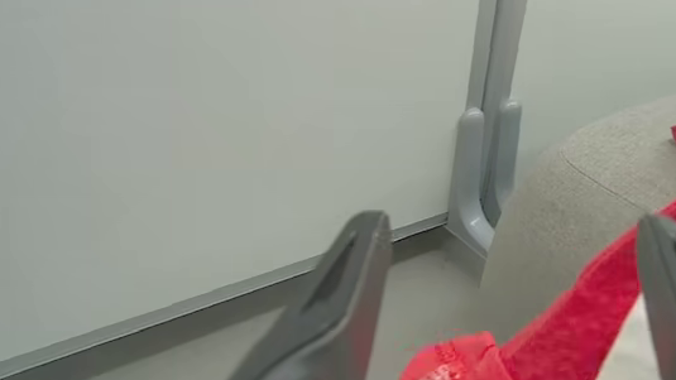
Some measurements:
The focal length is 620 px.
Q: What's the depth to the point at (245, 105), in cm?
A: 62.9 cm
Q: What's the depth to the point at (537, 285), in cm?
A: 50.1 cm
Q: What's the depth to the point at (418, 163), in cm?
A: 77.9 cm
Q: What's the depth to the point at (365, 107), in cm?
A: 69.8 cm
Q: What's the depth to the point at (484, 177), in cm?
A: 84.3 cm
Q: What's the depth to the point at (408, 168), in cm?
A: 77.8 cm
